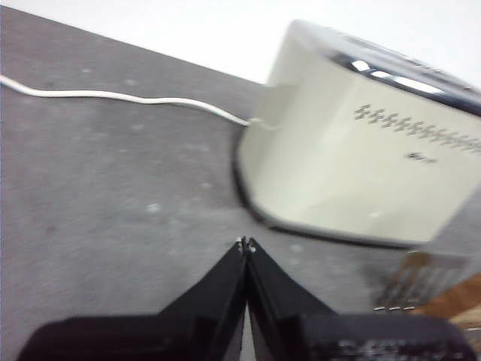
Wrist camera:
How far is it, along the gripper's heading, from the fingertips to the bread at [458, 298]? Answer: 3.3 in
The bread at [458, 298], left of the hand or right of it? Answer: right
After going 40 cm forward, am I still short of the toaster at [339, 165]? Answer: no
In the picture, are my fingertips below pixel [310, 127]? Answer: yes
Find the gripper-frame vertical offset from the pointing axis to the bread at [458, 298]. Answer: 3.7 in down
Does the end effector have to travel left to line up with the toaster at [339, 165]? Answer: no
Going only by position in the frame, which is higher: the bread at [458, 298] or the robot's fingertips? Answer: the robot's fingertips
